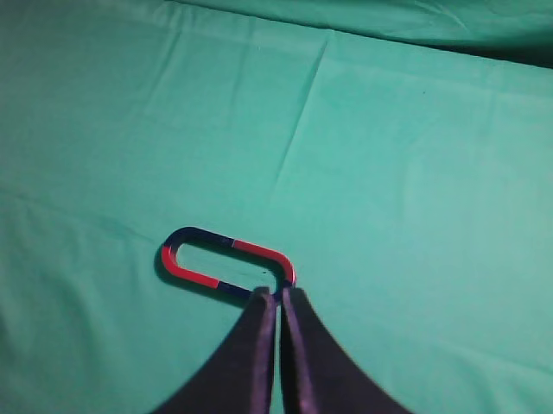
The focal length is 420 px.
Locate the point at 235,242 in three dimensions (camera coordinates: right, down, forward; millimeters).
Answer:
(-52, 63, 516)

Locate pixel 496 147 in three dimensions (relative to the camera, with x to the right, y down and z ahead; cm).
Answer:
(27.1, -5.5, 53.2)

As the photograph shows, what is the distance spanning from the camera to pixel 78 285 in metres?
0.543

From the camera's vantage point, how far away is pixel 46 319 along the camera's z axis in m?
0.522

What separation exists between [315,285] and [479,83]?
0.346 m

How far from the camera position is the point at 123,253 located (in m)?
0.556

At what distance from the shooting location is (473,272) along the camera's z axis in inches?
18.93

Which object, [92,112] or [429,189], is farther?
[92,112]

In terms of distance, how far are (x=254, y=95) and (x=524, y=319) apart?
0.439 m

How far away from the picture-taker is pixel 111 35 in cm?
71.0

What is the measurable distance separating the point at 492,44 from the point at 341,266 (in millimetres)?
361

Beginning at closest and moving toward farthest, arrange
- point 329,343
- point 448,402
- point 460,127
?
point 329,343, point 448,402, point 460,127

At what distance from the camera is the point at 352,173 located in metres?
0.550

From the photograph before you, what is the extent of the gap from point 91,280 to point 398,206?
0.400 m

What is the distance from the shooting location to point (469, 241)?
1.622 ft

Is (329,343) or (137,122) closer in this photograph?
(329,343)

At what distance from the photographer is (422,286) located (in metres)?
0.484
